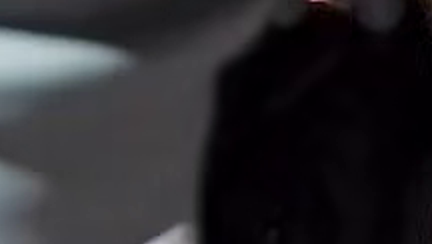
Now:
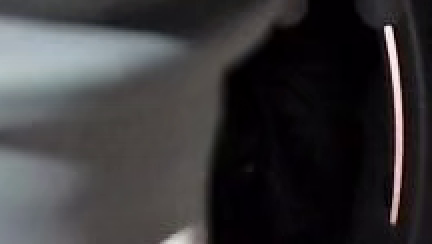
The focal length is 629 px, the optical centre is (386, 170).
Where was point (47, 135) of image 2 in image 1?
on the gripper
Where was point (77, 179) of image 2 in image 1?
on the gripper
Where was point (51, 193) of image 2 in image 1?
on the gripper
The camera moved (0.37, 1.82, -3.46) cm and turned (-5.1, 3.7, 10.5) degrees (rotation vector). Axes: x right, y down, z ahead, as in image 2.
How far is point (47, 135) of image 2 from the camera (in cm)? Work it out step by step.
In image 1: it moves with the camera, so can't triangulate
Depth by eye ≈ 5.7 cm
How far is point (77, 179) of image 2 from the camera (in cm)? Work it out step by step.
In image 1: it moves with the camera, so can't triangulate
Depth by eye ≈ 6.2 cm
